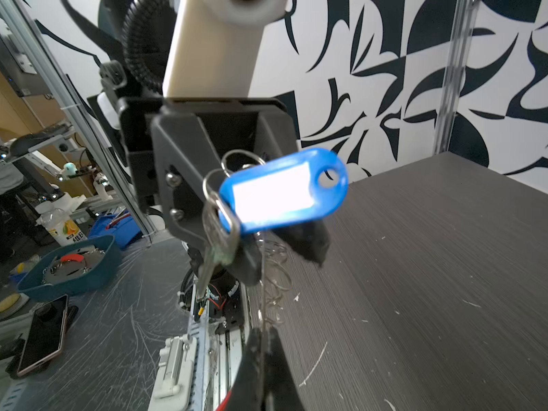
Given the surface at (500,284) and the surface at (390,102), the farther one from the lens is the surface at (390,102).
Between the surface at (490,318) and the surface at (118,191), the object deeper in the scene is the surface at (118,191).
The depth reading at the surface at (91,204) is 1056 mm.
